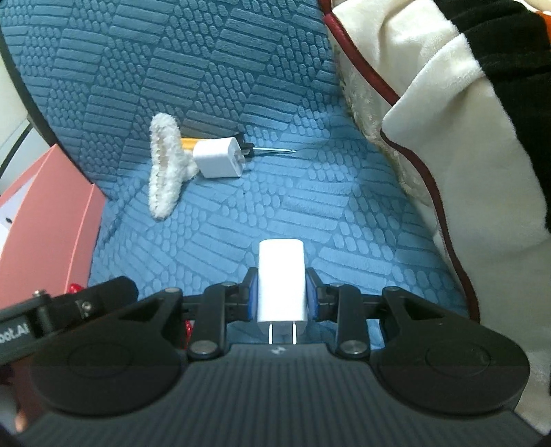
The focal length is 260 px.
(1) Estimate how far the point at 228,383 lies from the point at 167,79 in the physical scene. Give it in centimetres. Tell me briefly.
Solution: roughly 27 cm
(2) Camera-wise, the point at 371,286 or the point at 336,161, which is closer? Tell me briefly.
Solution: Closer: the point at 371,286
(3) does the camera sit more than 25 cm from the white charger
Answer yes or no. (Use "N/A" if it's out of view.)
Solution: No
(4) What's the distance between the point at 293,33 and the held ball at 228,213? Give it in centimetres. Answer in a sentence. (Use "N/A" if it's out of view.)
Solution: N/A
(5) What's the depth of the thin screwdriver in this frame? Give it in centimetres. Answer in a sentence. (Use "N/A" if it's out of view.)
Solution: I'd estimate 30 cm.
